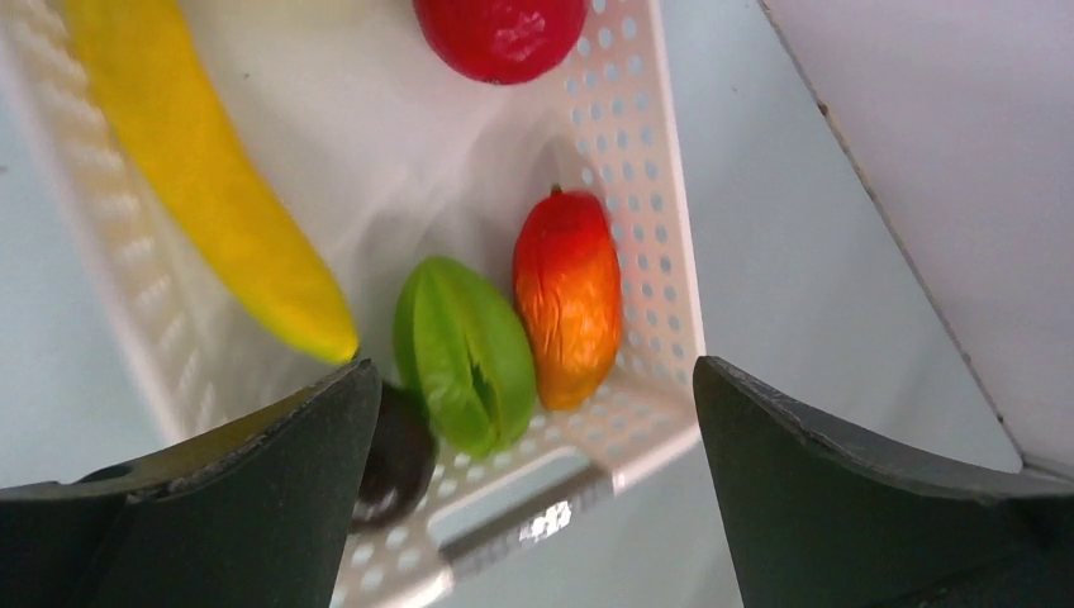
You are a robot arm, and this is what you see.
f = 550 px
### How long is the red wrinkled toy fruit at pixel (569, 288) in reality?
107 millimeters

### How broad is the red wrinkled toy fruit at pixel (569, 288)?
52 millimeters

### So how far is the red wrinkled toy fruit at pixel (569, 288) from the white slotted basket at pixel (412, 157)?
97 millimeters

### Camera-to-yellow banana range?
181 millimeters

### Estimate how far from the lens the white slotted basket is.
259 millimeters

